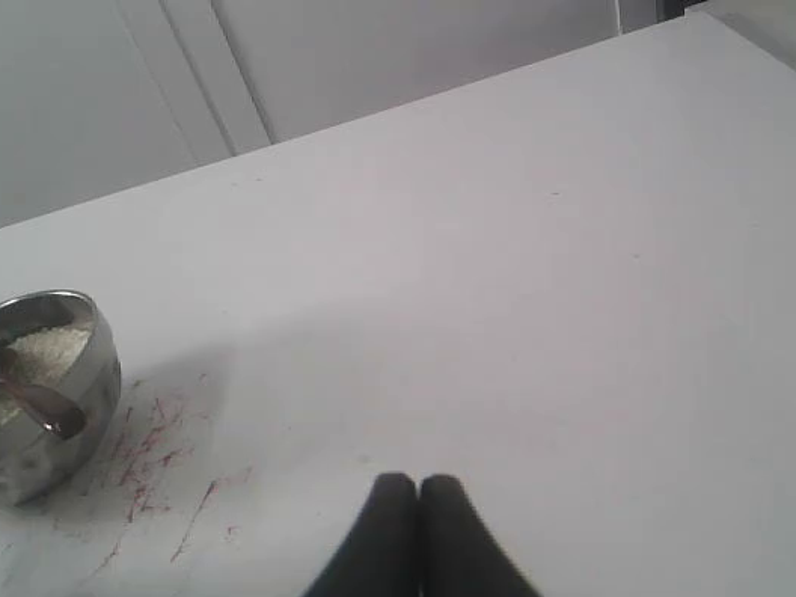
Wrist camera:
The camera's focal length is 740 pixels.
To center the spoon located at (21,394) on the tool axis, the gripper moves 18 cm left and 8 cm down.
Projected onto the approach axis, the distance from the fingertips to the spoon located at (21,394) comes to 23 cm.
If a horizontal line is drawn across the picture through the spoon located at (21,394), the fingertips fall below it.
